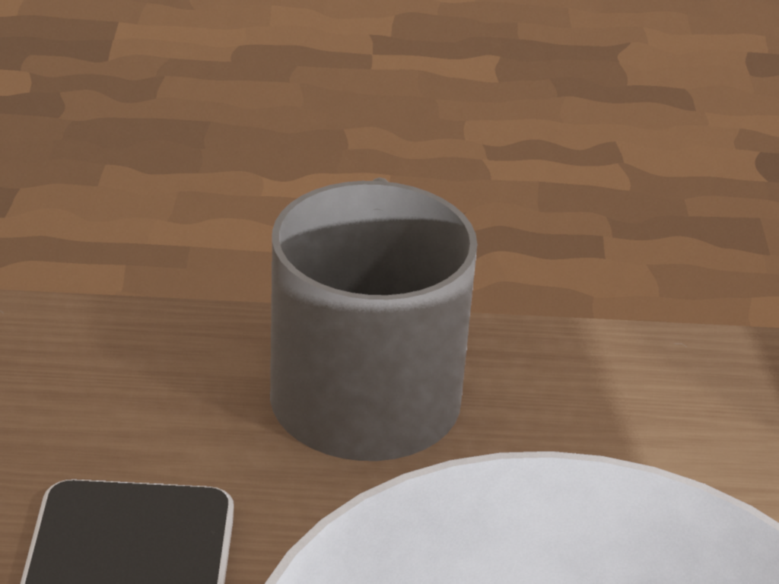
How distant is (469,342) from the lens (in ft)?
2.622

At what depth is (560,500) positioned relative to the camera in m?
0.579

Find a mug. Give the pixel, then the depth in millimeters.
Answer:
[364, 344], 691 millimeters

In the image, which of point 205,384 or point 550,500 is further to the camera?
point 205,384

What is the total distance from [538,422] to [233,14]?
1737 millimetres

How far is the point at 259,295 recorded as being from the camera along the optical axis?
6.189 ft

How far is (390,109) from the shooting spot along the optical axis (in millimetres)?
2220

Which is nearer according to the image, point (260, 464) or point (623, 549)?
point (623, 549)

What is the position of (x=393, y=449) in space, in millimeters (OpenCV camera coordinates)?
(2, 68, 728)

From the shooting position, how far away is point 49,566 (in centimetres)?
66.1

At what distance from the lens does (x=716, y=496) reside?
557 millimetres

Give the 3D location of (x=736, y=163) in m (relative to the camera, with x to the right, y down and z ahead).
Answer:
(0.442, -0.165, 2.159)

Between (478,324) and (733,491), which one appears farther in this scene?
(478,324)

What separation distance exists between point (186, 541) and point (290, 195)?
1391 millimetres

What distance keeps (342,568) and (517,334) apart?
0.889ft

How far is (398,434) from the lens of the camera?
724 millimetres

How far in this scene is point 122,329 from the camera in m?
0.793

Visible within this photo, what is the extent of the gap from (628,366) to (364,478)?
0.486ft
